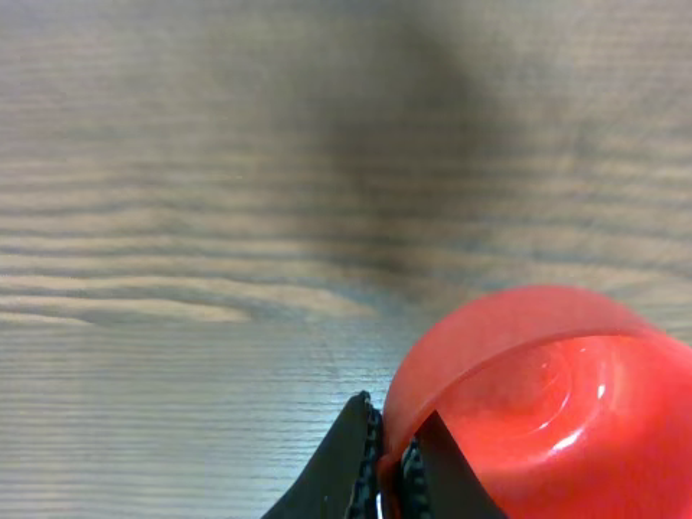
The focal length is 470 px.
> Please report the distance between the lens and point (129,147). Report lengths in centimeters. A rough figure will do. Format: JSON
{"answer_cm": 23}
> Say the depth of point (216,438). Report lengths in centimeters. A rough figure will do. Format: JSON
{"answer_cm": 22}
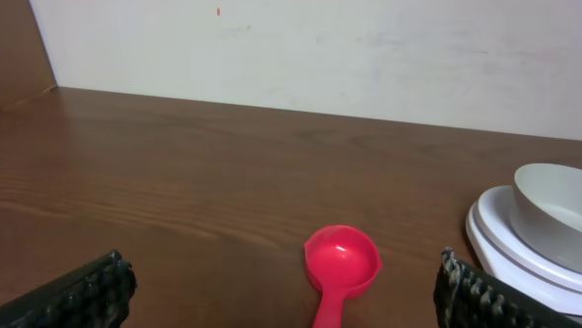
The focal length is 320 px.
> Please report the distance between the lens and point (28,307). Report lengths in centimeters. A rough figure will do. Format: JSON
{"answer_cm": 6}
> Say the depth of point (342,185). Report lengths in centimeters. A rough figure will do. Format: JSON
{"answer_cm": 42}
